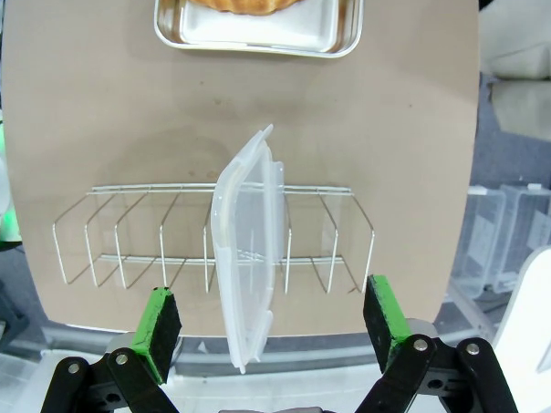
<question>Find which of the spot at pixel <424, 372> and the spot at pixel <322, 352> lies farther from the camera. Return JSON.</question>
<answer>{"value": "spot at pixel <322, 352>"}</answer>
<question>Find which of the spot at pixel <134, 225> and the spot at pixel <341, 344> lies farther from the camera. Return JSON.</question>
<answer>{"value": "spot at pixel <341, 344>"}</answer>
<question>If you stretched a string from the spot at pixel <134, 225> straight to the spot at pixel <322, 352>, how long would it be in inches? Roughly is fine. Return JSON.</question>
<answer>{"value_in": 60}</answer>
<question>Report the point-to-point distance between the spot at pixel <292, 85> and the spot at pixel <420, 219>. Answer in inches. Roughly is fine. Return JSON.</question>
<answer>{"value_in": 9}</answer>
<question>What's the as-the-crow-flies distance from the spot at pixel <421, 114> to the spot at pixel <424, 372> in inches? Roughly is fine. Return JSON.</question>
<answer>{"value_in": 13}</answer>
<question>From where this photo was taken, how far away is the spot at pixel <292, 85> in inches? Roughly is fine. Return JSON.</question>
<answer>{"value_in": 13}</answer>
